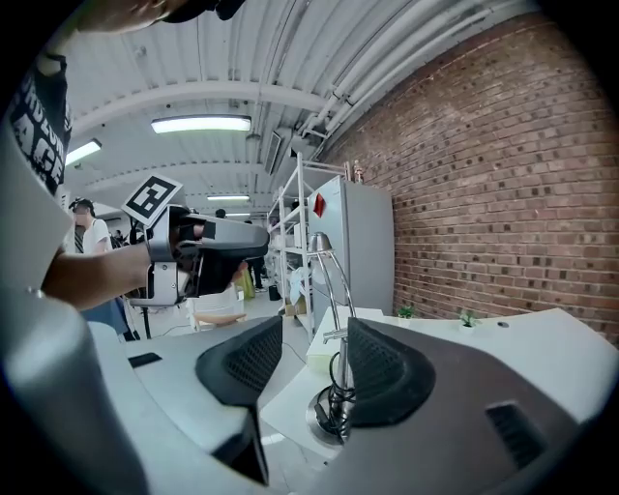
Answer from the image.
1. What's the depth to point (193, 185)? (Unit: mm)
3386 mm
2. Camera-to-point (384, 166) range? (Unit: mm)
1211 mm
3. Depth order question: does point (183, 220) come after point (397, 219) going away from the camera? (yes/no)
no
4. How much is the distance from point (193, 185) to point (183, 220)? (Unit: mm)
4887 mm
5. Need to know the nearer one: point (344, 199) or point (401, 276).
point (344, 199)
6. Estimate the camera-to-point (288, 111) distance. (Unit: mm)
1627 mm
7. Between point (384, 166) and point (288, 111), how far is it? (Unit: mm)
1583 mm
